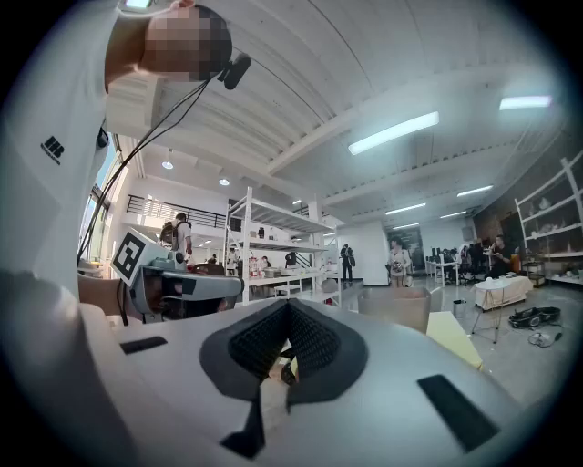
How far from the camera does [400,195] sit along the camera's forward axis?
3457 mm

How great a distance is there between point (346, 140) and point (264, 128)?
128.6cm

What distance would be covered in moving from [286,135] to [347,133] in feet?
3.06

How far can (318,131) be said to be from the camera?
162.7 cm

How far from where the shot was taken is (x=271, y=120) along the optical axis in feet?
5.28

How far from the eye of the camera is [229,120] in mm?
1540

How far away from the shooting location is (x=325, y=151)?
2142 mm

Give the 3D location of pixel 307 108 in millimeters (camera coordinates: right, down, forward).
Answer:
(238, -1592, 1414)

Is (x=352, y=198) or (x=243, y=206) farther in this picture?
(x=352, y=198)

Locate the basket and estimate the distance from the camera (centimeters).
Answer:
(396, 309), 49.6 centimeters

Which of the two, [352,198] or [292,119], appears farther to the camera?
[352,198]

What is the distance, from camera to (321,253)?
9.882 feet

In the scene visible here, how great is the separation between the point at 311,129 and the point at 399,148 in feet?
5.35

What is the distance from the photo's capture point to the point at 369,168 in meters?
2.47

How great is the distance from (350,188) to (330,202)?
663mm

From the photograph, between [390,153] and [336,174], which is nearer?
[390,153]

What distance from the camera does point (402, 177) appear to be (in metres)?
2.43

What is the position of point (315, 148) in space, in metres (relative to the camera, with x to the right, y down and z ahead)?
(0.445, -1.387, 2.068)
